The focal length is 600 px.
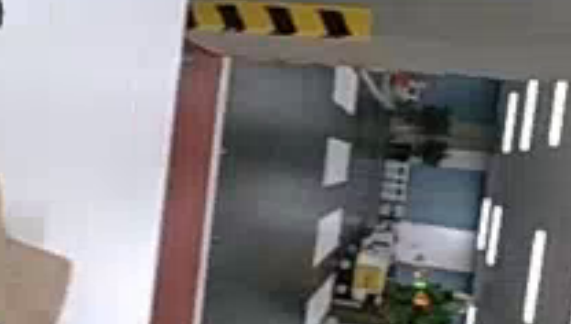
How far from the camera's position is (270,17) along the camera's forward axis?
2.104 metres

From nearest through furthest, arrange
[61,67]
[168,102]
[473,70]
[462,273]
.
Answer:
[61,67], [168,102], [473,70], [462,273]

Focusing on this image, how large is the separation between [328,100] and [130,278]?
5824mm

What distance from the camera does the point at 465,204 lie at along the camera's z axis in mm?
14443

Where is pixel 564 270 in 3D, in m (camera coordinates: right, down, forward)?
(3.065, 1.208, 6.799)

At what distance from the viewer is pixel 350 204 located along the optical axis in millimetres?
9177

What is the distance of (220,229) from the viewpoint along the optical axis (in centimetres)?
336.6

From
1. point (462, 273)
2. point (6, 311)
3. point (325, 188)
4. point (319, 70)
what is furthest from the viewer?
point (462, 273)

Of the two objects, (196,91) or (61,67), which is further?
(196,91)

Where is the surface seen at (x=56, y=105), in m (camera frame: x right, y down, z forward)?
(-0.153, -0.037, 0.385)

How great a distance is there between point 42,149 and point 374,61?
7.469ft

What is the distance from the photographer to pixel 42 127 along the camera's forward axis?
0.375 metres

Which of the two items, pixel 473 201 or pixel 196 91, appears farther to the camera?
pixel 473 201

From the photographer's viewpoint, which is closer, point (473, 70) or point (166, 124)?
point (166, 124)

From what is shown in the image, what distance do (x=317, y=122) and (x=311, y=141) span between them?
28.3cm

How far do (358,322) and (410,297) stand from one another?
1210mm

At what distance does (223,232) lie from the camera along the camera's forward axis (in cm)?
340.6

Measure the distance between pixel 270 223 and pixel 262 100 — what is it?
1.057 m

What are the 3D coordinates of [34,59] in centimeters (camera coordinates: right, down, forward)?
(-15.7, -6.4, 36.1)

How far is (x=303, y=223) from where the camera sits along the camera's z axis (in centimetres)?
570.5

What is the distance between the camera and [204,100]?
287.5 centimetres

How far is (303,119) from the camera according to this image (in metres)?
5.168

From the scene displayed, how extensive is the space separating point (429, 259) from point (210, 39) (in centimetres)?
1300.3
